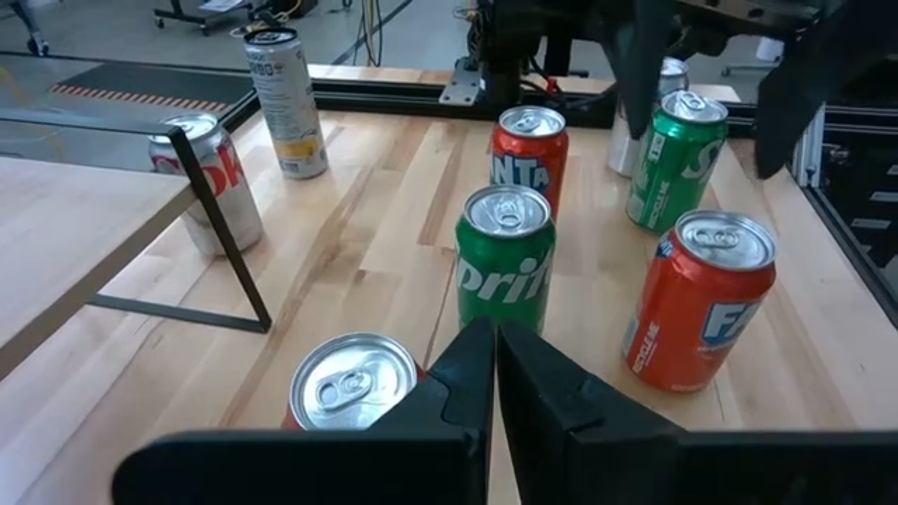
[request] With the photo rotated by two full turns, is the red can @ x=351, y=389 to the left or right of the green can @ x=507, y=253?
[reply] left
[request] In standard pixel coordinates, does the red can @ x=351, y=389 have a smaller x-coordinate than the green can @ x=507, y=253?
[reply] yes
